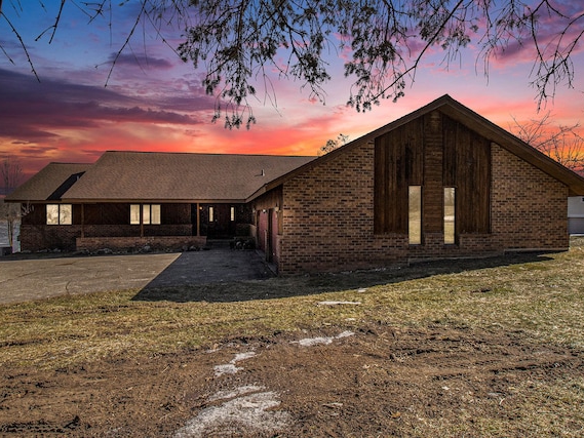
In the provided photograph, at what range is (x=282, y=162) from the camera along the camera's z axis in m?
32.9

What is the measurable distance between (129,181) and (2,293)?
631 inches

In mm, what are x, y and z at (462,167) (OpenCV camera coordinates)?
(5940, -1791, 14196)

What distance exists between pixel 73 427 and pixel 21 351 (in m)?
3.22

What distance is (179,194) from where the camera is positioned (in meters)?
25.5

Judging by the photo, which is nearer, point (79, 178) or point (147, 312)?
point (147, 312)

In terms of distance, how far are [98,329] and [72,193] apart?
19.9 m

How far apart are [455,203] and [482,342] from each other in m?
9.21

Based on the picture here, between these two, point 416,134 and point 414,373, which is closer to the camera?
point 414,373

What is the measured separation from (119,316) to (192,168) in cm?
2247

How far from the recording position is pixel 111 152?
99.9 feet

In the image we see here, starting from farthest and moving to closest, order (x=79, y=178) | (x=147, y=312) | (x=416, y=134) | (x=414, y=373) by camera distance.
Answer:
(x=79, y=178) → (x=416, y=134) → (x=147, y=312) → (x=414, y=373)

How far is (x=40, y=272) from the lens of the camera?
16.0 m

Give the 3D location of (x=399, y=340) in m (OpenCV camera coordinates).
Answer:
(1.61, 1.82, 6.09)

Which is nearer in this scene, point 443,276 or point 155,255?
point 443,276

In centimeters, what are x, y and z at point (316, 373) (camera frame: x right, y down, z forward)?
(29, 185, 483)

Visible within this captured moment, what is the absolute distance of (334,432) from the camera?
138 inches

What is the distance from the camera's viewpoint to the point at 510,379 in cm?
453

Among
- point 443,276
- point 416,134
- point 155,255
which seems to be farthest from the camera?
point 155,255

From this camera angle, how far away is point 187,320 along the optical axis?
7.71m

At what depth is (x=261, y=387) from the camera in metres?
4.49

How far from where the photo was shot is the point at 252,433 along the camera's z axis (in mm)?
3516

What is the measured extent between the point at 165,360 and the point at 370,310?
13.7 ft
